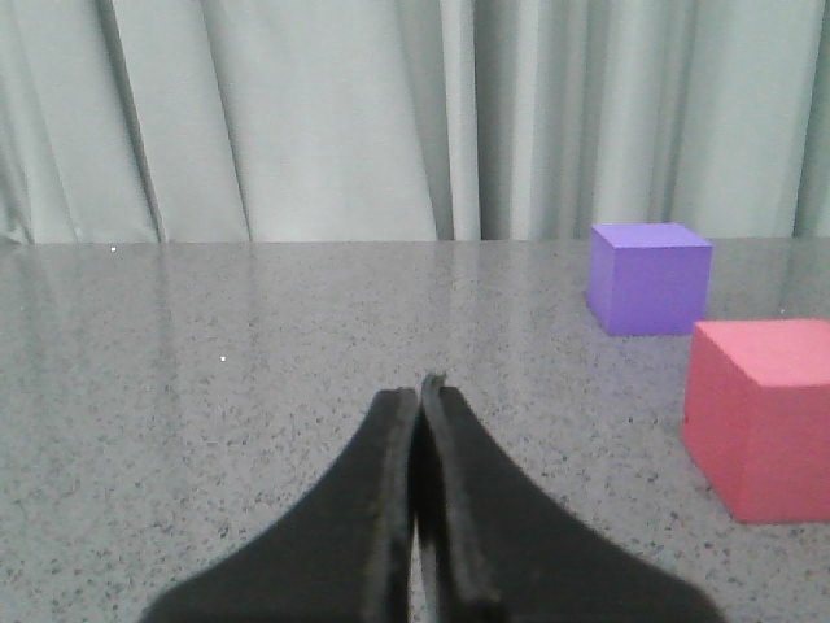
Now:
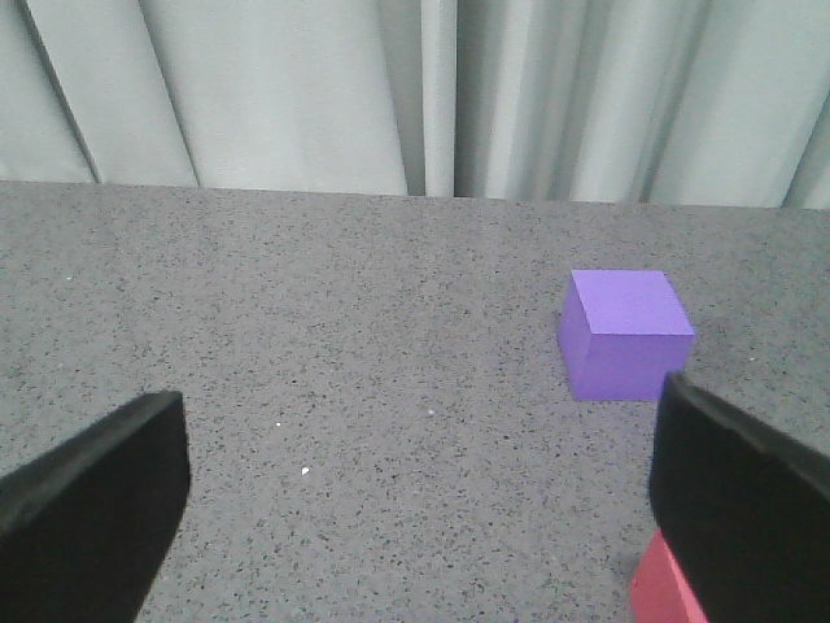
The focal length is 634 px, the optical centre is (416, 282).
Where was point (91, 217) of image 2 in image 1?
[153, 257]
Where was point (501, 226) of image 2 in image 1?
[526, 252]
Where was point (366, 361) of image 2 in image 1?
[403, 320]
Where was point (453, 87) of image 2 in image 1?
[474, 138]
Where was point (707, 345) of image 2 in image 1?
[735, 305]
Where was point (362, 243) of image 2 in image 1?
[397, 263]
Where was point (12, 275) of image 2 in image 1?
[79, 286]
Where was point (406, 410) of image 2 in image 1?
[443, 344]
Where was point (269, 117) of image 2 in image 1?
[315, 172]
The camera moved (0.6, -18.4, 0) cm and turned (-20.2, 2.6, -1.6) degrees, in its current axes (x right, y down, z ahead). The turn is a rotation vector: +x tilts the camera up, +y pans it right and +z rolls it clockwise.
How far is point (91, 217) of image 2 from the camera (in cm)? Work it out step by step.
In image 1: (153, 257)
Lens distortion: small
Without the rotation = (153, 257) rotated by (20.2, -2.6, 1.6) degrees = (99, 8)
Shift in y = 8 - 217 = -209 px
Pixels from centre = 8 - 282 = -274 px
Depth = (focal length · move down - pixels from centre · move ahead) / shift = (634 · (-18.4) - (-274) · 0) / (-209) = (-11665.6 - 0) / (-209) = -11665.6 / (-209) = 55.8 cm
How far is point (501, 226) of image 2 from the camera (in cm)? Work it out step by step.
In image 1: (526, 252)
Lens distortion: small
Without the rotation = (526, 252) rotated by (20.2, -2.6, 1.6) degrees = (508, 18)
Shift in y = 18 - 226 = -208 px
Pixels from centre = 18 - 282 = -264 px
Depth = (focal length · move down - pixels from centre · move ahead) / shift = (634 · (-18.4) - (-264) · 0) / (-208) = (-11665.6 - 0) / (-208) = -11665.6 / (-208) = 56.1 cm
